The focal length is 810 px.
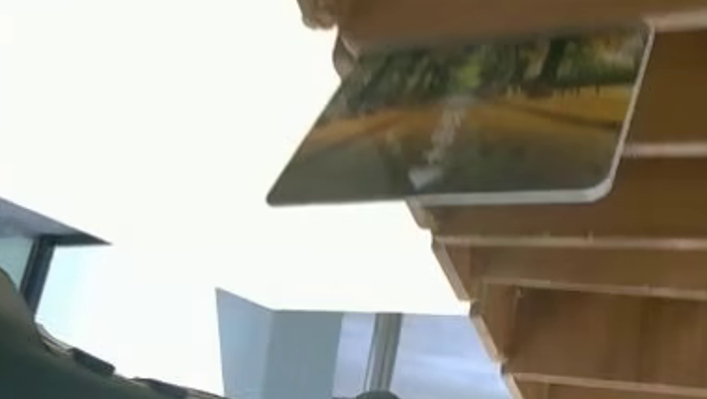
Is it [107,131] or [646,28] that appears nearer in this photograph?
[646,28]

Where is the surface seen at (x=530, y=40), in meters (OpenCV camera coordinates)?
(0.028, -0.025, 0.124)

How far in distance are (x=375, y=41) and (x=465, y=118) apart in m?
0.031

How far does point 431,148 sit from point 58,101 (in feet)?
1.145

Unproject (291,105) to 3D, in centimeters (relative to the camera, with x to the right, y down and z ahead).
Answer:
(-2.5, -4.1, 37.5)

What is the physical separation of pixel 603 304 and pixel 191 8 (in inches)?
7.73

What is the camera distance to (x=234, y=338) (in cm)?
159.7

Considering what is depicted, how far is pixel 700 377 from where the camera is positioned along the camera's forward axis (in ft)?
0.568

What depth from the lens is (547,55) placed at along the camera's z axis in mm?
120

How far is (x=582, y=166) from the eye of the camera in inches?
3.80

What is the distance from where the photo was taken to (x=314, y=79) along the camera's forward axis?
0.346 meters

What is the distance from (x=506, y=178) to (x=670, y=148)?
4.3cm

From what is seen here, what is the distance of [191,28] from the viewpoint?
0.330 metres

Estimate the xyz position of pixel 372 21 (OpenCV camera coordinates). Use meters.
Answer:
(0.004, -0.030, 0.141)

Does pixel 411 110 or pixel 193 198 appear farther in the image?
pixel 193 198

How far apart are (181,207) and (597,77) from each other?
468 mm

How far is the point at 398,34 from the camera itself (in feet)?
0.449

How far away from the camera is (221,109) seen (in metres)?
0.394

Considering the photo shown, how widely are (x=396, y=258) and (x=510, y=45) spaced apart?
453 millimetres

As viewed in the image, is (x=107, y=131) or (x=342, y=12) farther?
(x=107, y=131)

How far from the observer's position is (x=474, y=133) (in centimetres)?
11.2
